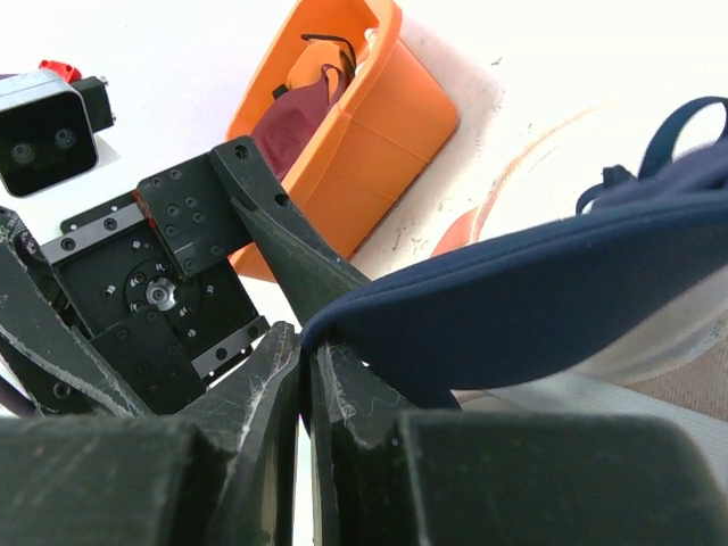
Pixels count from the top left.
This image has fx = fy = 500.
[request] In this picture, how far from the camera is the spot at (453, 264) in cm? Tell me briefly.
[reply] About 13.4 centimeters.
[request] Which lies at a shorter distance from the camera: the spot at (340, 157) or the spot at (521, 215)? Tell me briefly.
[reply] It looks like the spot at (521, 215) is nearer.
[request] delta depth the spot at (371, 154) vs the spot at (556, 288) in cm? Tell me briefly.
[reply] The gap is 25.1 centimeters.
